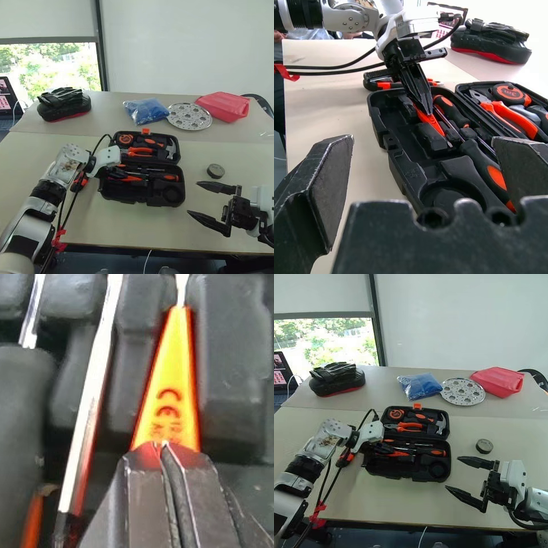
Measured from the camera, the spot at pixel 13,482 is 4 inches away.
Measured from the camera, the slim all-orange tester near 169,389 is 4 inches away.
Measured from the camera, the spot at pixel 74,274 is 5 inches away.
